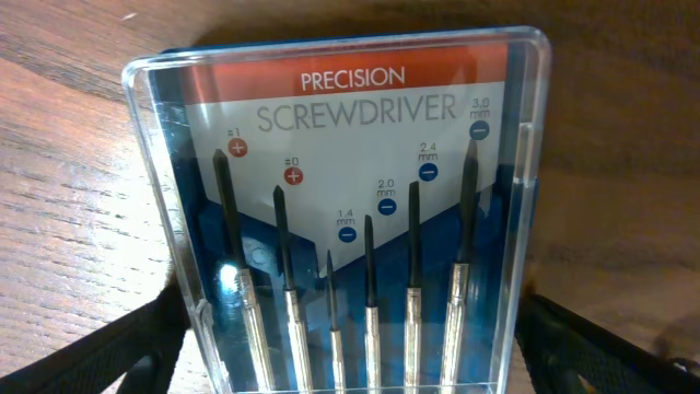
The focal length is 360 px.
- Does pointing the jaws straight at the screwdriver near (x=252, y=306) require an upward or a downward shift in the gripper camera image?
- up
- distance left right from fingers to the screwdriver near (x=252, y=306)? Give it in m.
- left: 0.023 metres
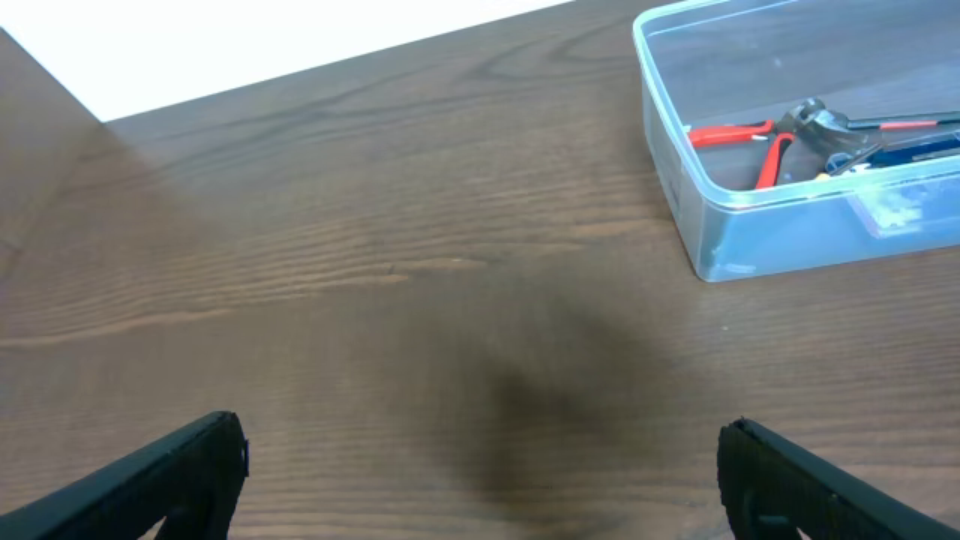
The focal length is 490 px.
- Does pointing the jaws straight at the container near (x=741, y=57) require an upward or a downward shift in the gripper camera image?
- up
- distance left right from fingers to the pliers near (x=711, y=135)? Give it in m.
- right: 0.171 metres
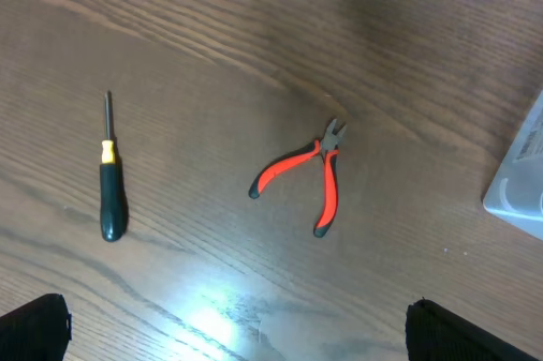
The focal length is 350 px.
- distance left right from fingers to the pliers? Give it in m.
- right: 0.080 metres
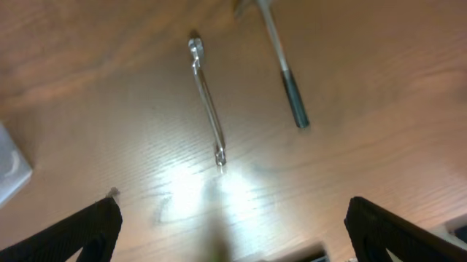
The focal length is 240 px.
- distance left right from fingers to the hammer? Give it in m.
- right: 0.088 metres
